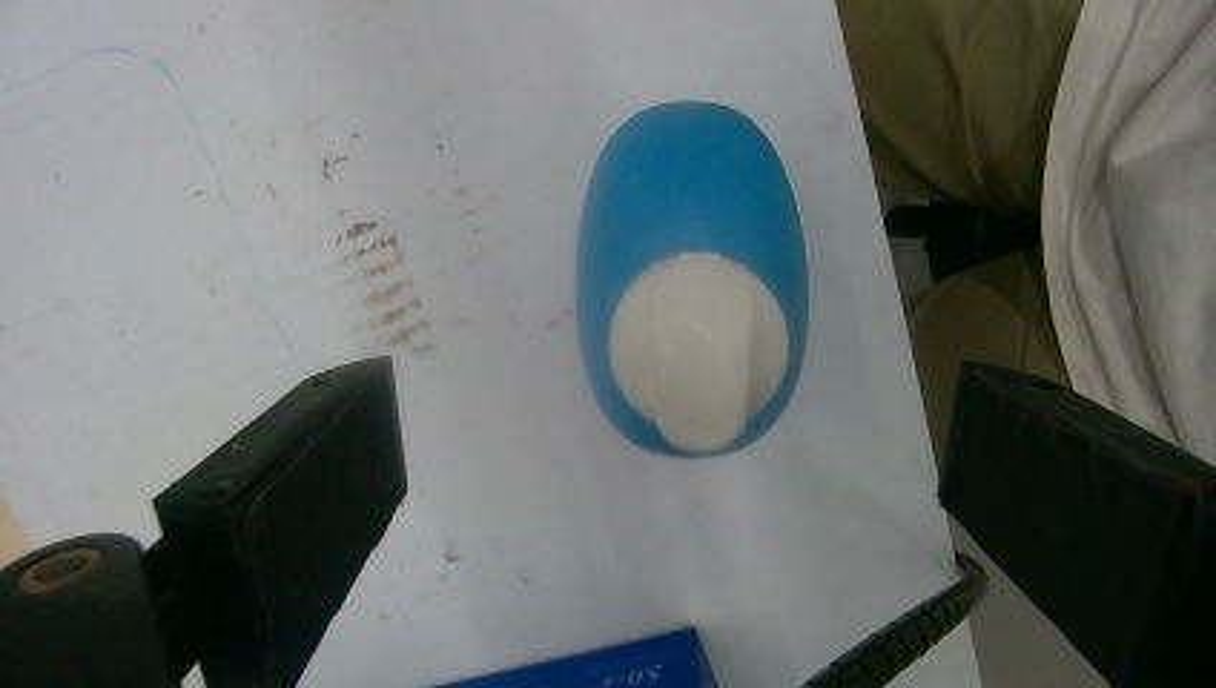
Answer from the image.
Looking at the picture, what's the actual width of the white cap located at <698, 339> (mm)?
About 34 mm across.
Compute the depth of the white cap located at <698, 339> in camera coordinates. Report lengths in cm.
Somewhere near 11.0 cm.
